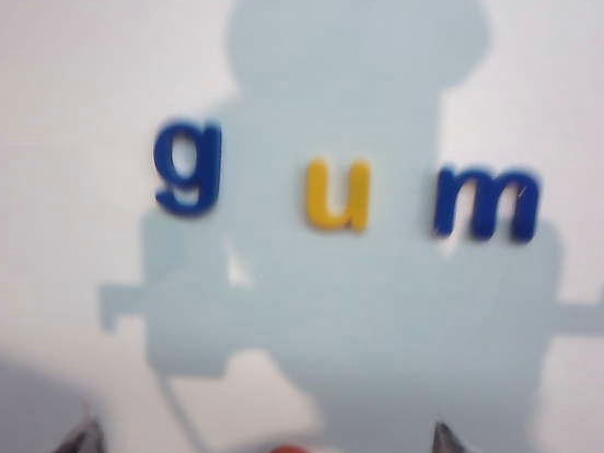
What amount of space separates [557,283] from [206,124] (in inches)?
5.31

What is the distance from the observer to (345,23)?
166mm

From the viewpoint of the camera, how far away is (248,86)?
0.569ft

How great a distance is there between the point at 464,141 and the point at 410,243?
1.54 inches

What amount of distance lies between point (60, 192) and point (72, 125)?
0.03m

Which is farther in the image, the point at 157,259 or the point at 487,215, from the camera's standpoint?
the point at 157,259

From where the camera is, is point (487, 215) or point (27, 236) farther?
point (27, 236)

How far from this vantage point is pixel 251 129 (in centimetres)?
17.6

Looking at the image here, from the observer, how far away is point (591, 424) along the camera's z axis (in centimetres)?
17.9

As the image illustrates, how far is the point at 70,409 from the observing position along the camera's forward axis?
0.20 metres

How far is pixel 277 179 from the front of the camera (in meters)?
0.18

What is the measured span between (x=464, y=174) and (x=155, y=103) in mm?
110

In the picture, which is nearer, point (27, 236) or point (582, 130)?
point (582, 130)

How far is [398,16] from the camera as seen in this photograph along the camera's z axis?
16.4cm

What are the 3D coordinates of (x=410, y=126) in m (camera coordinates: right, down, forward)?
(0.037, -0.034, 0.170)

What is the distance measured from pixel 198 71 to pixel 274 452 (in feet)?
0.48

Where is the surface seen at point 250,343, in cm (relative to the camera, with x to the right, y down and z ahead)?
(-2.0, 4.4, 18.9)

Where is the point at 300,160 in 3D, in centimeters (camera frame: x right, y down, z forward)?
(-0.1, -2.3, 17.6)

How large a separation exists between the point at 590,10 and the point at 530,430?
14.6 centimetres

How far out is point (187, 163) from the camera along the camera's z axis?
18.0cm

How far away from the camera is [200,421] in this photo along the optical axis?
19.7 centimetres
